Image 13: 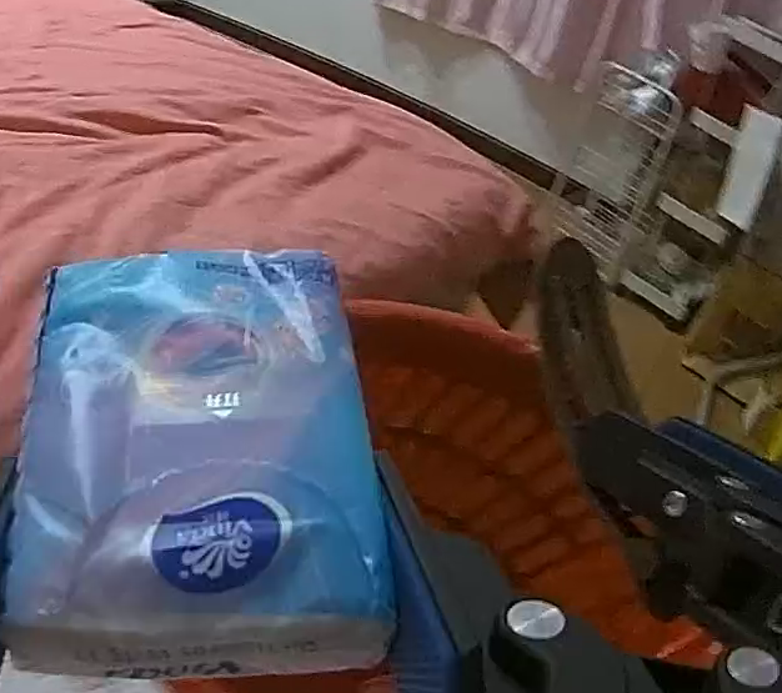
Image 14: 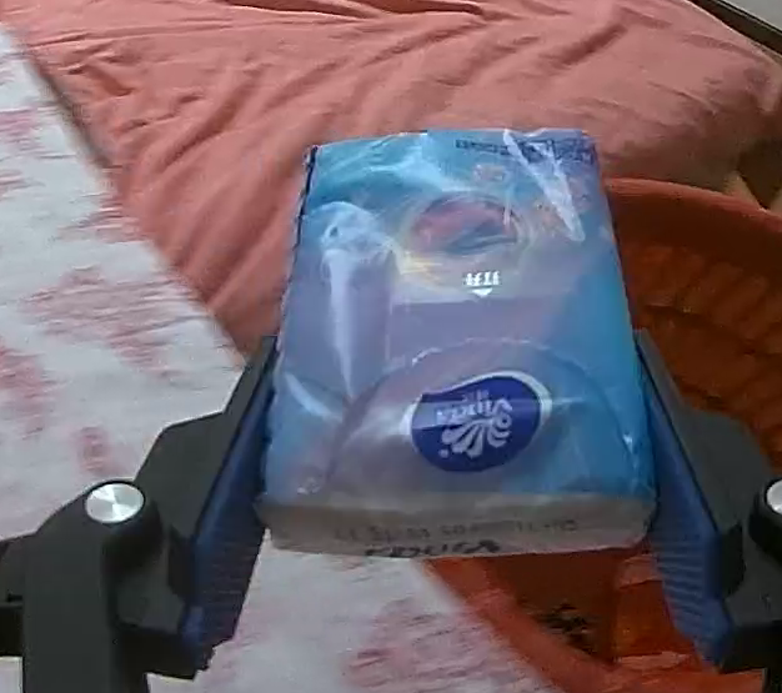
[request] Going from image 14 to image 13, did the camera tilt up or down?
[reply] up
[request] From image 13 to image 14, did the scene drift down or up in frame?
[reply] up
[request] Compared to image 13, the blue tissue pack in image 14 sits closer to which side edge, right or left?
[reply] right
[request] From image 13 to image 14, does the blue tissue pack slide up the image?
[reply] yes
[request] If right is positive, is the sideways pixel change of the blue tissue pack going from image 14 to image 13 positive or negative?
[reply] negative
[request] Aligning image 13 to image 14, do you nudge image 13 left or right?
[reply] right
